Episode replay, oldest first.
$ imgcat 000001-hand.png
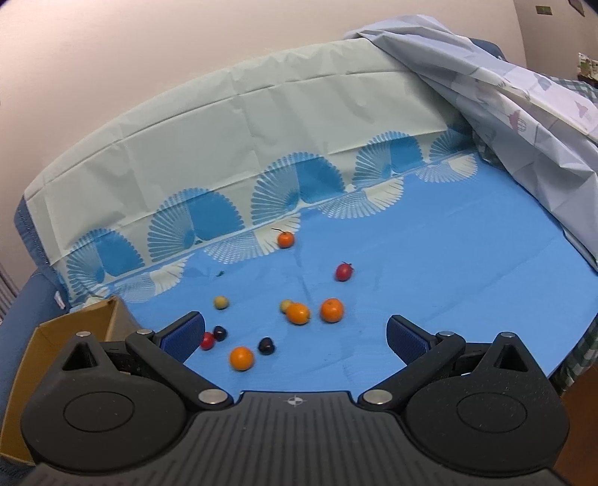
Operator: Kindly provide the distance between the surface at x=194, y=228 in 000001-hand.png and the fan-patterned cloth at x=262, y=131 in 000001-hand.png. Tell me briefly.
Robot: 30.5cm or so.
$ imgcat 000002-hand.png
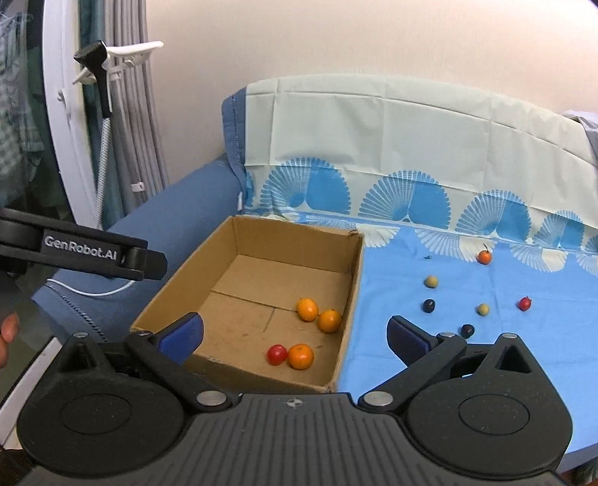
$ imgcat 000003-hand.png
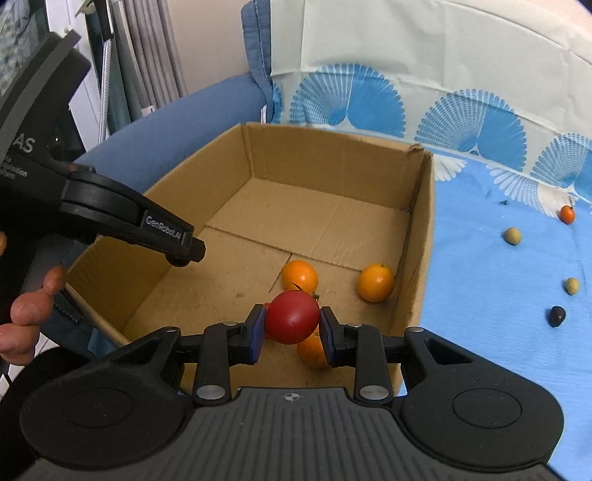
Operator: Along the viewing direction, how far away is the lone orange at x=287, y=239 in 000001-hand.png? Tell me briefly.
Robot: Close to 61.9cm.
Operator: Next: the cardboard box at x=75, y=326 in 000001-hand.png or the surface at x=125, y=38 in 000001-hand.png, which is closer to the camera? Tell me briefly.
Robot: Should be the cardboard box at x=75, y=326 in 000001-hand.png.
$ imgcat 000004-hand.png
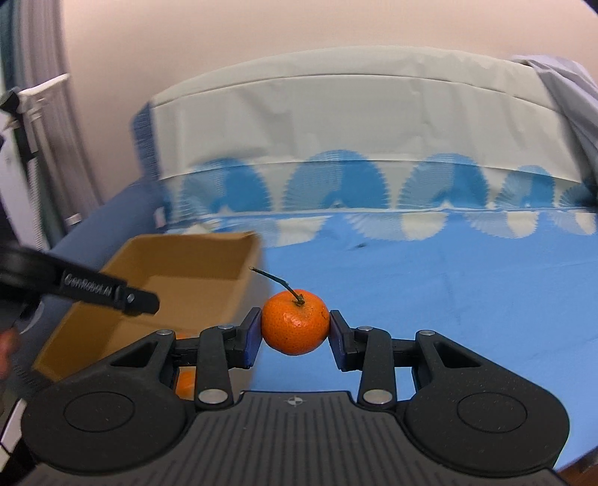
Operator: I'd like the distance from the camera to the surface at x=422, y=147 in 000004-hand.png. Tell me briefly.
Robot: Looks like 61.2cm.
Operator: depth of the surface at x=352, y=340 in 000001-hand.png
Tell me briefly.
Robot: The camera is 39.6cm from the surface at x=352, y=340 in 000001-hand.png.
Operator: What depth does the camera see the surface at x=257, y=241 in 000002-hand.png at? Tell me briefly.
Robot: Looks like 61.0cm.
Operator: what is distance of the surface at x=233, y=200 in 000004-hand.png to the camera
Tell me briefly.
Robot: 72.4cm.
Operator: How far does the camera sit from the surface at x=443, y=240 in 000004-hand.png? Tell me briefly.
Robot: 55.9cm.
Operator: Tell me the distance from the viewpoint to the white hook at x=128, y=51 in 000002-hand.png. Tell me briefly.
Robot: It's 56.1cm away.
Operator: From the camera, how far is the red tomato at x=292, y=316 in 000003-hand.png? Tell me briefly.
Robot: The red tomato at x=292, y=316 in 000003-hand.png sits about 12.8cm away.
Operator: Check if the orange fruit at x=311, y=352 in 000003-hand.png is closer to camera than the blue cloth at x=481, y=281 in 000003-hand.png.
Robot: Yes.
